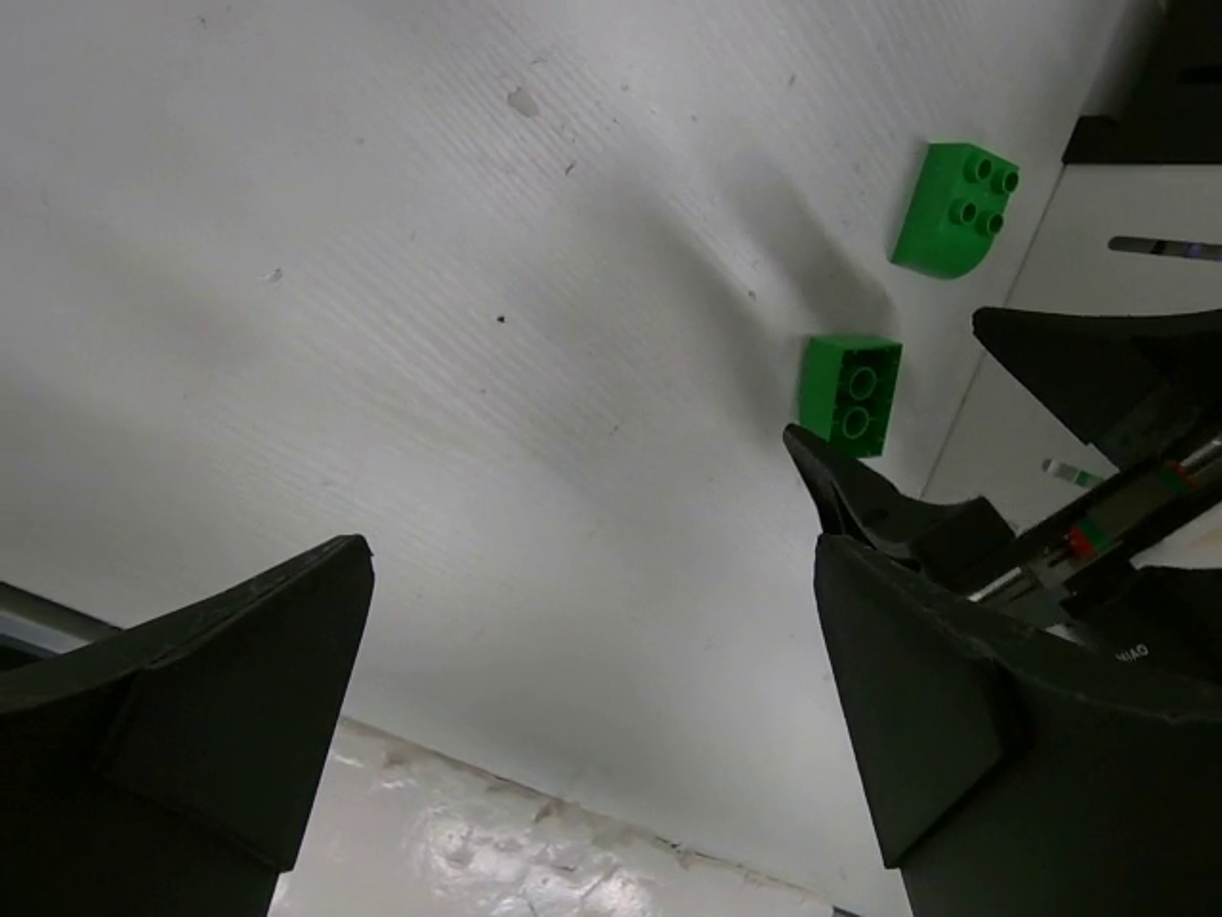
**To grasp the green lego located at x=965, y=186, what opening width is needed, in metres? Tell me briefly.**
The span of the green lego located at x=965, y=186 from edge to edge is 0.037 meters.

